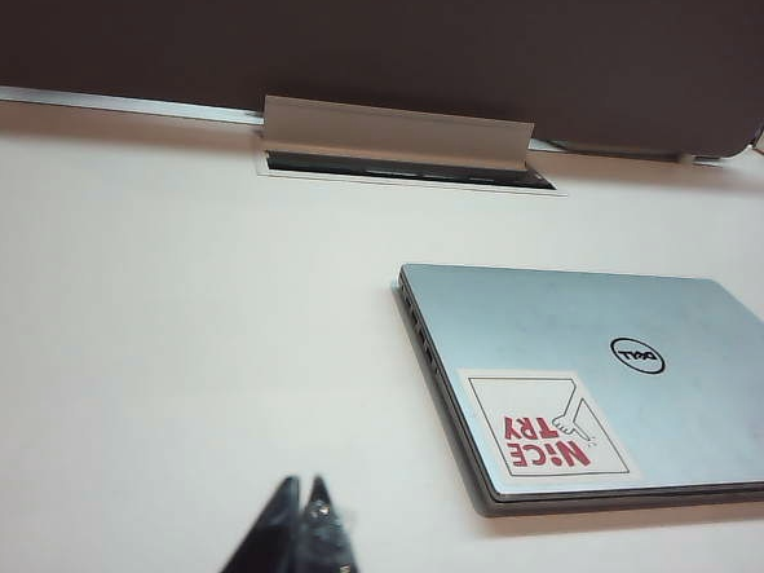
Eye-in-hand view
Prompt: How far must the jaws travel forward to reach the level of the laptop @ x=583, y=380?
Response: Estimated 25.6 cm.

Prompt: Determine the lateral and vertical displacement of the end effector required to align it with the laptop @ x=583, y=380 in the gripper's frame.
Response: The gripper should go 16.1 cm to the right and 19.0 cm down.

